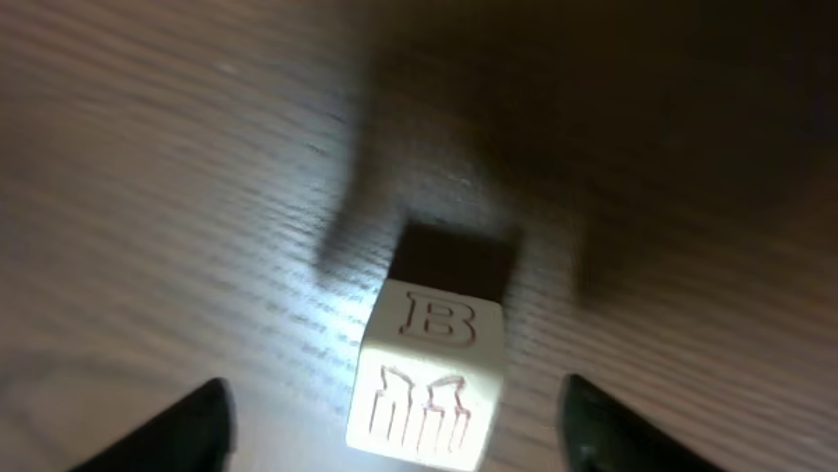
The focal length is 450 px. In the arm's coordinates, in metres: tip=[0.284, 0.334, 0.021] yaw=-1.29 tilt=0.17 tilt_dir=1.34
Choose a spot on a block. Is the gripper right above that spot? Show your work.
Block: pixel (430, 377)
Going straight down, the gripper lands at: (387, 413)
Offset right in the image ≈ 0.008 m
Offset up in the image ≈ 0.010 m
Image right, in the arm's axes = (cos(yaw), sin(yaw)) = (cos(-1.29), sin(-1.29)) = (0.277, -0.961)
Image up, in the arm's axes = (-sin(yaw), cos(yaw)) = (0.961, 0.277)
Move = offset right × image right + offset up × image up = 0.008 × (0.277, -0.961) + 0.010 × (0.961, 0.277) = (0.012, -0.005) m
Target = tip + move = (0.284, 0.334) + (0.012, -0.005) = (0.296, 0.329) m
Distance to move = √(0.012² + (-0.005)²) = 0.013 m
Lined up (within 0.02 m)? 0.013 < 0.02, so yes
